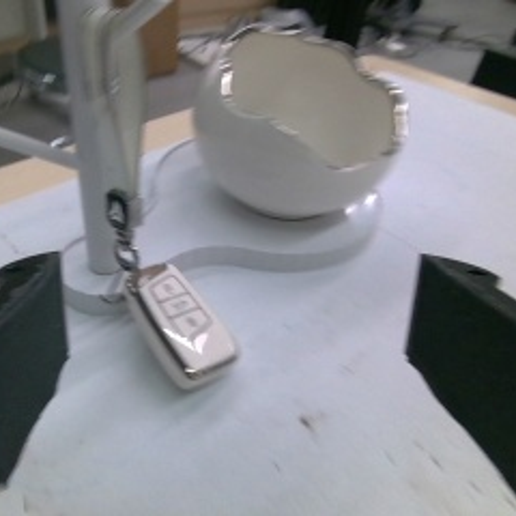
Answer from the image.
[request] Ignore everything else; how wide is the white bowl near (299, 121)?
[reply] About 120 mm, judging by the image.
